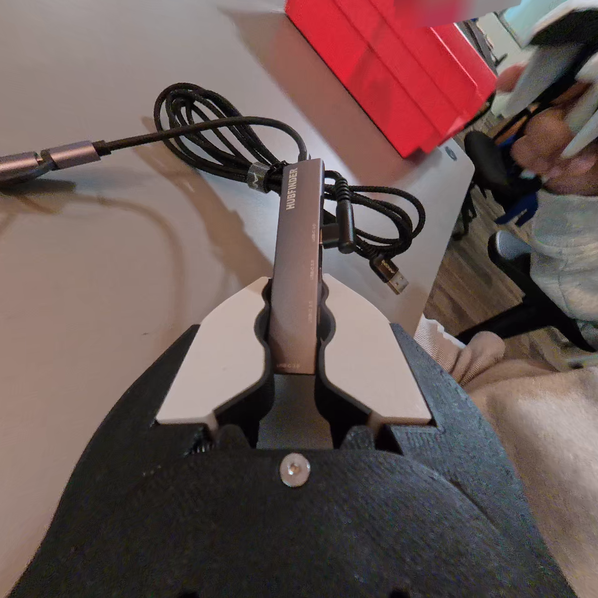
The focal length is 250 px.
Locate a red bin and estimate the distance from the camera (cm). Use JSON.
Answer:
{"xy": [388, 71], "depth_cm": 31.3}

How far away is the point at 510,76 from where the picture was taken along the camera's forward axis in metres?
0.180

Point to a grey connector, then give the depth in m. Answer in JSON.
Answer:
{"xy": [68, 155], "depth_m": 0.123}

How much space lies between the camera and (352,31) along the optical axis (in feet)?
1.025

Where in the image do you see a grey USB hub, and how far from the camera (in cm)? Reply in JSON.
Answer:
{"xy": [299, 246], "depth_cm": 11.3}

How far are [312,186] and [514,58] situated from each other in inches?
281.95

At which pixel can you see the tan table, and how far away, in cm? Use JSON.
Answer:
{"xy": [97, 291], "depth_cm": 12.5}

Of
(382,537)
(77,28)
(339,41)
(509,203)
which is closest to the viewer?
(382,537)

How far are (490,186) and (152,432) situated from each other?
2.203m

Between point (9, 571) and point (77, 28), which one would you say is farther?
point (77, 28)

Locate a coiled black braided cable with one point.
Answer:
(207,129)

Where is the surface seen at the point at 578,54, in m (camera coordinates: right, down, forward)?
(0.180, -0.158, 0.162)

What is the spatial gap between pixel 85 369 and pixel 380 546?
0.130 m

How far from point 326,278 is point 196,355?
0.068 meters

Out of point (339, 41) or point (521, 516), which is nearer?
point (521, 516)

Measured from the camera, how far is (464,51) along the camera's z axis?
0.393 metres

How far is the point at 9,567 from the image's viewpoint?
3.30 inches

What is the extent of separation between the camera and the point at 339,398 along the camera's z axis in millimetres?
68

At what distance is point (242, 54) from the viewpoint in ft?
0.867

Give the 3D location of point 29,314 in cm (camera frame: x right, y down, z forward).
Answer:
(-11.8, 0.7, 11.0)

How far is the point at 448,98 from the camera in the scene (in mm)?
294

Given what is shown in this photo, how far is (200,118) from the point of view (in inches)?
7.71
